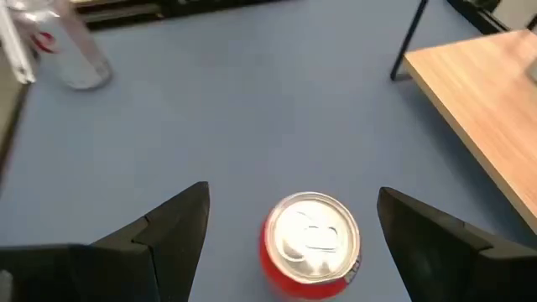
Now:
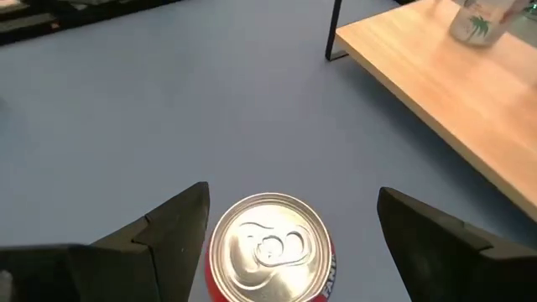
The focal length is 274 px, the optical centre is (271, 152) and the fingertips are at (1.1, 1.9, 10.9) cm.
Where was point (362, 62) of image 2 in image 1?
[425, 89]
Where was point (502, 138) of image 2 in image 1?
out of view
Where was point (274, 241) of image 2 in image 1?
[315, 231]
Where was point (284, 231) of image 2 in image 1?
[324, 224]
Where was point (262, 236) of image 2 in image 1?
[307, 225]
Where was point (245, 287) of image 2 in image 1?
[291, 259]
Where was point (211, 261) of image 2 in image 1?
[266, 239]
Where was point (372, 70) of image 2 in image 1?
[433, 99]
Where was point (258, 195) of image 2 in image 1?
[307, 194]
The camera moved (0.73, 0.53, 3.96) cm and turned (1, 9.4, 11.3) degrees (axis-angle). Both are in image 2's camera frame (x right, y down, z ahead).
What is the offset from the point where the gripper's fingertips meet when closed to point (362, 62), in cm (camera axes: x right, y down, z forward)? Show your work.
In image 1: (425, 89)
Lens distortion: small
With the camera's turn undone = (425, 89) rotated by (-1, -9.4, -11.3) degrees = (357, 76)
Disparity in y = 76 - 62 = 14 px
Pixels from centre = 76 - 152 = -76 px
Depth = (focal length * move down - pixels from centre * move ahead) / disparity = (274 * 0.53 - (-76) * 3.96) / 14 = (145.22 - (-300.96)) / 14 = 446.18 / 14 = 31.9 cm
Right of the camera = (x - centre x) * depth / focal length = (362 - 271) * 31.9 / 274 = 10.6 cm
Down from the camera = (y - centre y) * depth / focal length = (62 - 152) * 31.9 / 274 = -10.5 cm
Offset = (right, down, depth) - fingertips = (10.6, -10.5, 31.9) - (1.1, 1.9, 10.9) = (9.5, -12.4, 21.0) cm
Would the fingertips close on that exact spot? no
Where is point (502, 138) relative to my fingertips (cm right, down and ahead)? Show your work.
In image 1: out of view, so can't triangulate
Estimated depth ≈ 25.0 cm
Right of the camera ≈ 21.4 cm
Down from the camera ≈ -1.3 cm
Offset = (right, down, depth) - fingertips = (21.4, -1.3, 25.0) - (1.1, 1.9, 10.9) = (20.3, -3.2, 14.1) cm
Would the fingertips close on that exact spot? no
